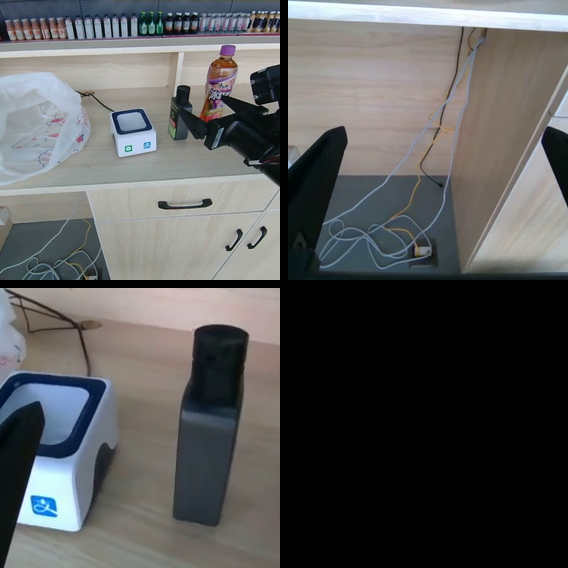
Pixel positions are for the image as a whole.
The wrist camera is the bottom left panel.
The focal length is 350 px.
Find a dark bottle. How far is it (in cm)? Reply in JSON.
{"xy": [209, 437], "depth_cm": 19.9}
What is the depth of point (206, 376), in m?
0.193
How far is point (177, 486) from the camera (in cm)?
23.1
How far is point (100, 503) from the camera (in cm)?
27.4
